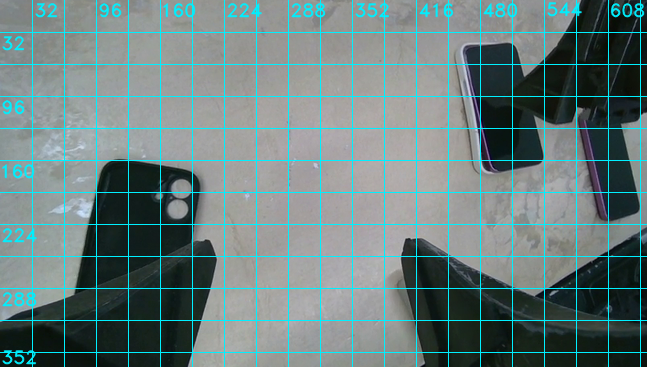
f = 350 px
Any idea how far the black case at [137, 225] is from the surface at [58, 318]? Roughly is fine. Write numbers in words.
twenty-three centimetres

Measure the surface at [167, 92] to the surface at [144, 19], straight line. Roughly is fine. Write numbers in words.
seven centimetres

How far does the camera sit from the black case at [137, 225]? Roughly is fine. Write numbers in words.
twenty-eight centimetres

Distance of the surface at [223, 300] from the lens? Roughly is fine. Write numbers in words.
thirty centimetres

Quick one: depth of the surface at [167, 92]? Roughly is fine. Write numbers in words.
thirty centimetres

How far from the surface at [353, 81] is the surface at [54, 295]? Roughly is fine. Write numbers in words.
thirty-two centimetres

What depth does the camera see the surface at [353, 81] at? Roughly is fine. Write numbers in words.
thirty-five centimetres

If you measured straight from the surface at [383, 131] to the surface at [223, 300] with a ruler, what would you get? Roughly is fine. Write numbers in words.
twenty-two centimetres

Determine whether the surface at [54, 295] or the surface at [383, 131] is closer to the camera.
the surface at [54, 295]

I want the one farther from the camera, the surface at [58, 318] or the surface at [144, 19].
the surface at [144, 19]

